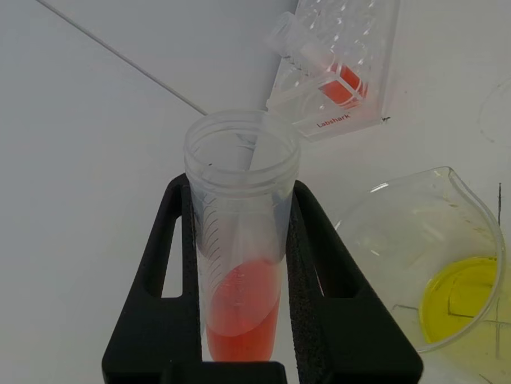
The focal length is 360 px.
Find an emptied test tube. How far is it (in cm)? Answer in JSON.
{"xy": [292, 41], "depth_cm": 29.5}
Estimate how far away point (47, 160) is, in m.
0.341
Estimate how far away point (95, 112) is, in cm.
37.1
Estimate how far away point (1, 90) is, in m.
0.329
